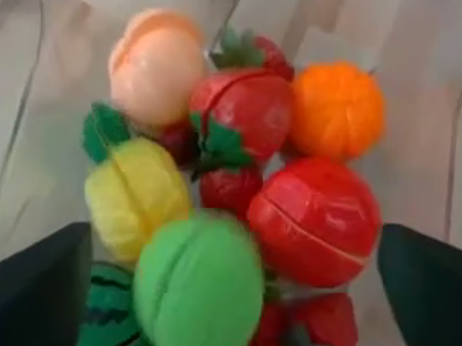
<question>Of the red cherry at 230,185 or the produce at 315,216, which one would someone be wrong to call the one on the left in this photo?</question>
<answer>the produce</answer>
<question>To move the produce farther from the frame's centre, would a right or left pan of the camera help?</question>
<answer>left</answer>
